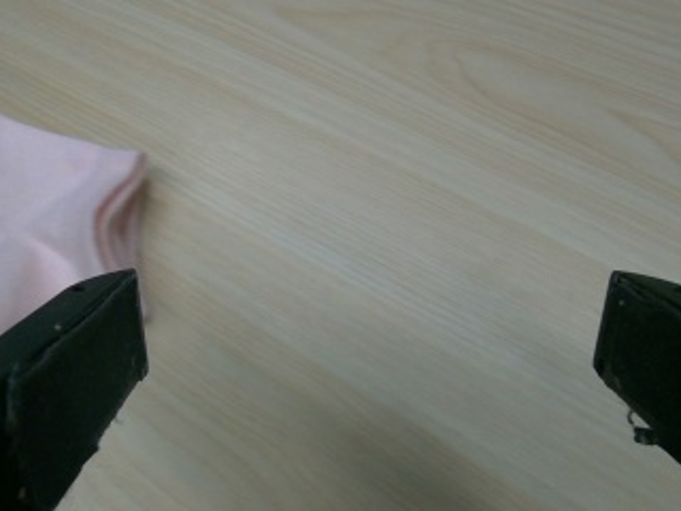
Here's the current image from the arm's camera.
The point at (124, 79) and the point at (303, 411) differ in depth, and the closer of them is the point at (303, 411).
The direct distance between the point at (98, 243) and the point at (443, 243) works out to 123 mm.
Seen from the camera, the point at (235, 150) lies at a depth of 186 mm.
The distance of the point at (235, 150) from the point at (533, 241) is about 119 mm.
Judging by eye, the point at (533, 241) is 166 mm from the camera.
